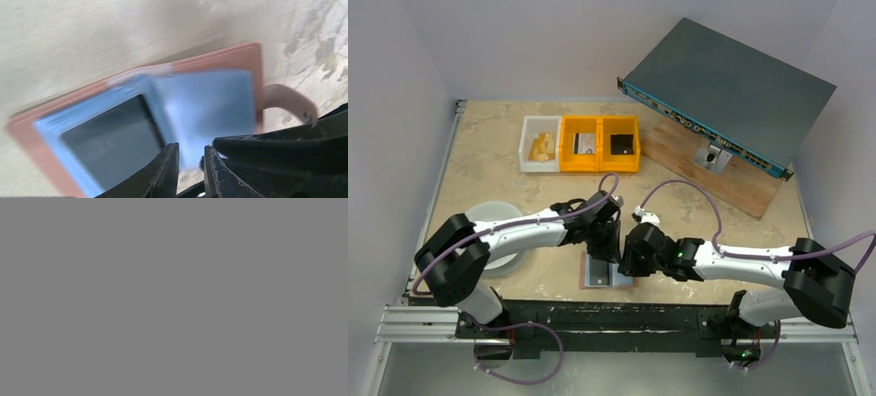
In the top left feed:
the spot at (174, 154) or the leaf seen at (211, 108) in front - The spot at (174, 154).
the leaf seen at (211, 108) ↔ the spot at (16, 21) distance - 0.124 m.
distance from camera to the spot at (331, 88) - 0.259 m.
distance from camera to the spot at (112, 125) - 0.167 m.
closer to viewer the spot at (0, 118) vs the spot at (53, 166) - The spot at (0, 118).
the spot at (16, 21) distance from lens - 0.134 m.
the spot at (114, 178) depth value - 0.185 m.
